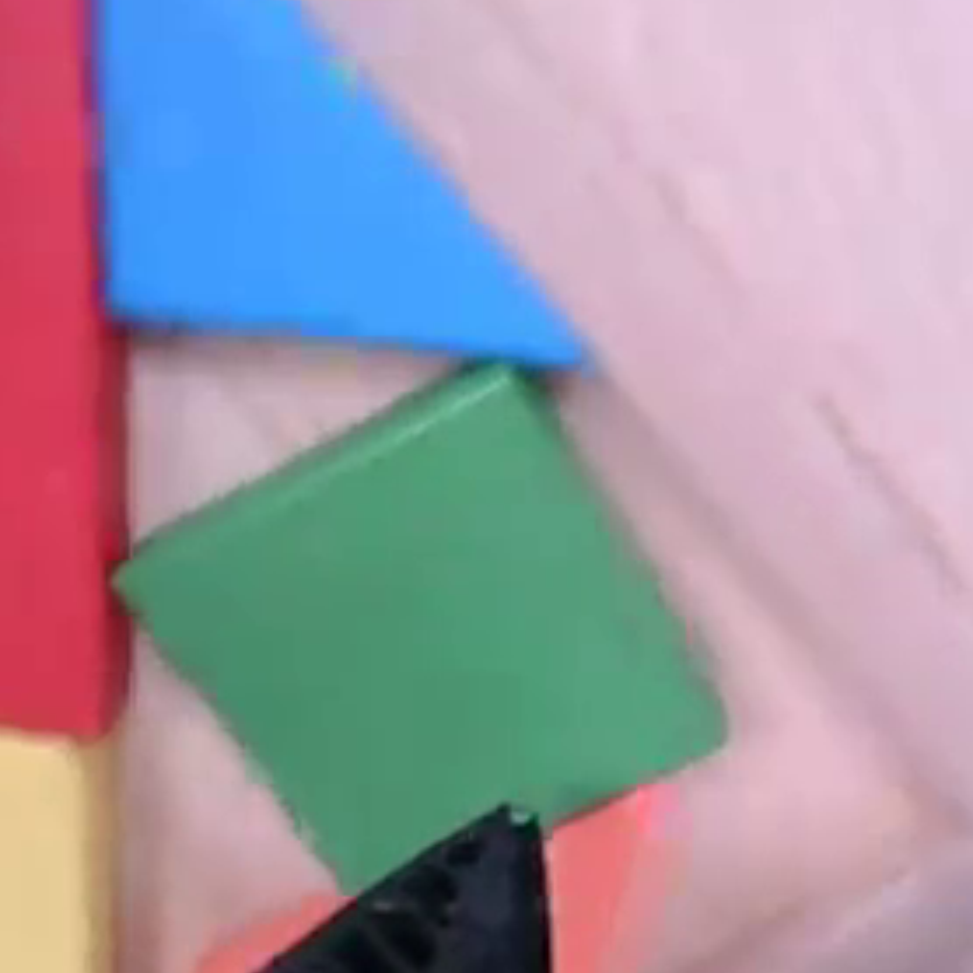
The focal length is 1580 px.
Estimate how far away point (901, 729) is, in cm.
13.9
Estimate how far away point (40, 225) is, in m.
0.114
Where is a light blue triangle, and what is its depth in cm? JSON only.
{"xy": [257, 166], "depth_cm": 11.3}
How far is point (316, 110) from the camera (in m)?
0.112
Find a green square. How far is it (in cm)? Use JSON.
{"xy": [418, 621], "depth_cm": 12.7}
